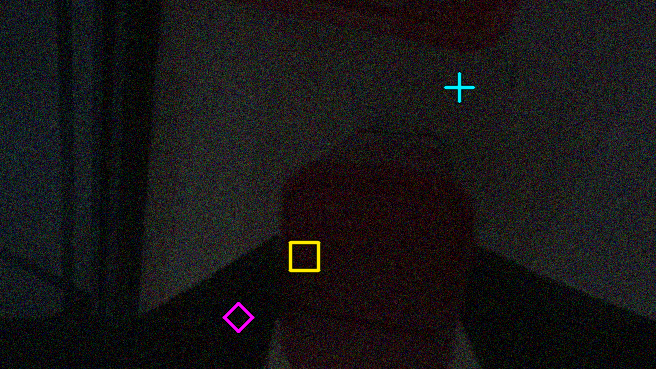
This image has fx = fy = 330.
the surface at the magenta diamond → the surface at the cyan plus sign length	12 cm.
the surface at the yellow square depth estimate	8 cm.
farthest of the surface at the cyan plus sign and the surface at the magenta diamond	The surface at the cyan plus sign.
